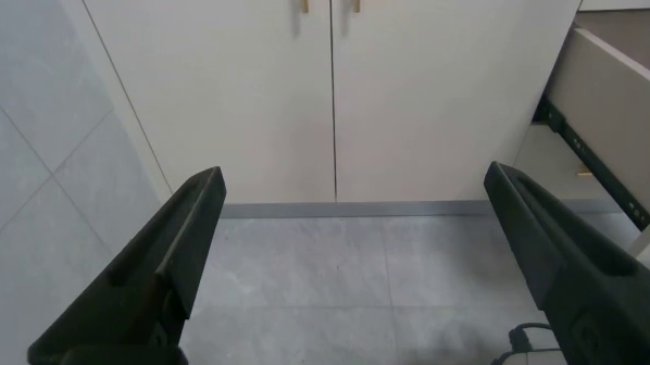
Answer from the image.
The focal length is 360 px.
pixel <85, 180> distance from lens - 619 millimeters.
pixel <474, 246> depth (from camera) - 902 millimeters.
distance from camera to pixel <467, 19> - 584 millimeters.
farther of pixel <348, 301> and pixel <75, 241> - Pixel <348, 301>.
distance from camera to pixel <397, 313> - 770 millimeters.
camera depth of pixel <58, 193> - 556 millimeters.
